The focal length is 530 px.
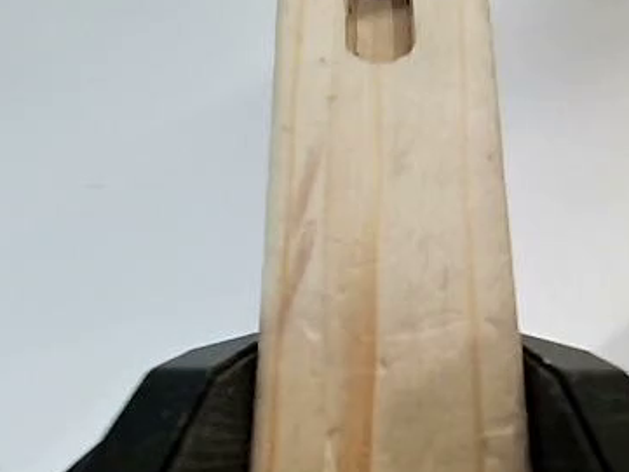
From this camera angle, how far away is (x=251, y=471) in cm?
7.5

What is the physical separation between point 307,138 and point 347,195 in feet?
0.043

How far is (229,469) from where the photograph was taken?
72 mm

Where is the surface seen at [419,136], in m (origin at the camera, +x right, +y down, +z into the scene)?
(0.019, -0.017, 0.095)

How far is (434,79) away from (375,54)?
1.4 centimetres

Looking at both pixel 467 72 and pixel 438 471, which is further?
pixel 467 72

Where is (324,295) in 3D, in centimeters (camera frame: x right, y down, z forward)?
(0.2, 0.9, 8.4)

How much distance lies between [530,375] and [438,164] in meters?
0.039

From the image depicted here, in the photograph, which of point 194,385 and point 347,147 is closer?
point 194,385

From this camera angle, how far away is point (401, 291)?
0.082 meters

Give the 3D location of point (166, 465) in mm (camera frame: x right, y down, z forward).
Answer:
(-17, 26, 59)

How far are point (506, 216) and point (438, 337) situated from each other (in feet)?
0.079

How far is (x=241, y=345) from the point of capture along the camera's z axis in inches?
3.34

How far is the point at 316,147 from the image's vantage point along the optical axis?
0.314 feet

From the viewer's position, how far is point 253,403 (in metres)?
0.081

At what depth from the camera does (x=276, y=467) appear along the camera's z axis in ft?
0.239

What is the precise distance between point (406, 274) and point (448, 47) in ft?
0.149

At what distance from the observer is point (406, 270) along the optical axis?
0.275 ft

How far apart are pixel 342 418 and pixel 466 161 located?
48 mm

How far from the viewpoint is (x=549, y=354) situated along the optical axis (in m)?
0.073
